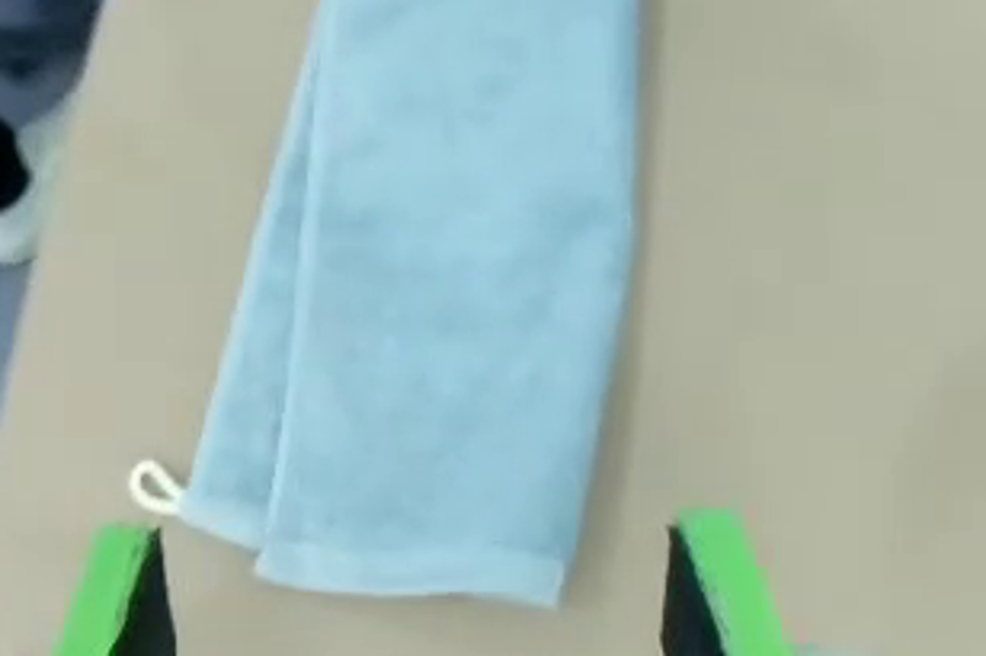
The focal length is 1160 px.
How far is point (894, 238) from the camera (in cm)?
51.2
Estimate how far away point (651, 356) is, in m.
0.516
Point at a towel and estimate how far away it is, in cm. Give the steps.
Position in the image: (417, 360)
Edges: (268, 198), (628, 274)
Apparent size = sqrt((628 - 268)^2 + (274 - 198)^2) = 368 px
Real size: about 18.0 cm
Depth = focal length * real size / apparent size = 1160 * 18.0 / 368 = 56.7 cm
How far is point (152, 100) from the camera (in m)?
0.611
